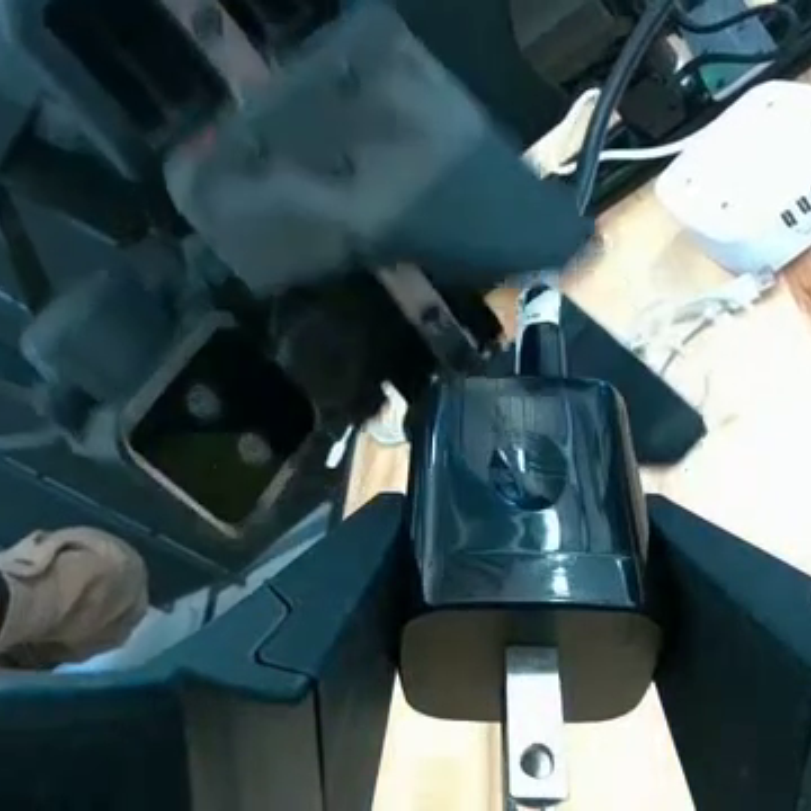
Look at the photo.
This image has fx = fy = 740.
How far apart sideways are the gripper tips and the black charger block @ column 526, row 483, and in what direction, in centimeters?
Left 0.3 cm

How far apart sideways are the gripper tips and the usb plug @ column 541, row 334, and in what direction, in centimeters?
Right 0.2 cm

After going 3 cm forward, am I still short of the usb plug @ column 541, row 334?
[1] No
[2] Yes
1

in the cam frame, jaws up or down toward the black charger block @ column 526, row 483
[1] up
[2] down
1

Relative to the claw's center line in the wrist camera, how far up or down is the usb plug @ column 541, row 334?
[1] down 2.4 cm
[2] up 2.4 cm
2

